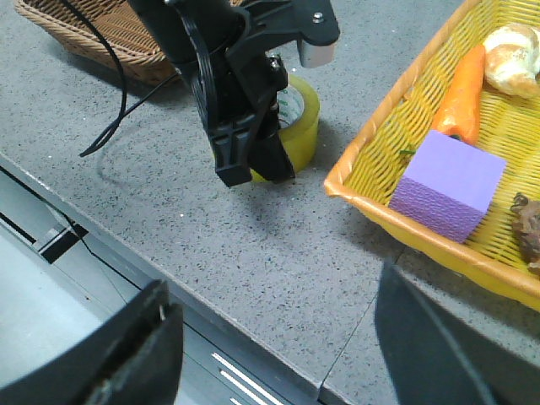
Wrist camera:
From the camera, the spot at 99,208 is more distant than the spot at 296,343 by 3.2 inches.
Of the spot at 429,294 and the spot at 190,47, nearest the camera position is the spot at 190,47.
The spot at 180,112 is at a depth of 18.2 inches.
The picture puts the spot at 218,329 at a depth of 13.4 inches.
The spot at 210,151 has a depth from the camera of 16.7 inches.
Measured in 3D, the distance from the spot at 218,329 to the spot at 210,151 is 6.9 inches.
